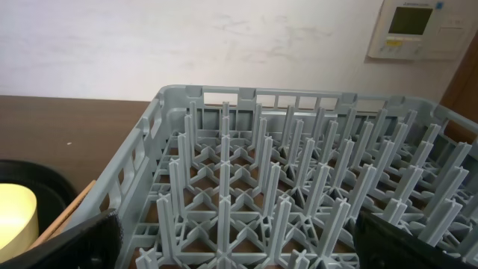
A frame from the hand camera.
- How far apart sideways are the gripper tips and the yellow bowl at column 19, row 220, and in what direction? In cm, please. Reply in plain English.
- The arm's lateral step to align the jaws with the yellow bowl is 22.2 centimeters to the left.
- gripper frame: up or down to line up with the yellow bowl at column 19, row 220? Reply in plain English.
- For pointing at the yellow bowl at column 19, row 220, the required vertical shift in the gripper's frame is down.
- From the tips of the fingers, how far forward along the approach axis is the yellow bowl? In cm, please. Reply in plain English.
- Depth-wise, along the approach, the yellow bowl lies in front of the fingers by 11.2 centimeters.
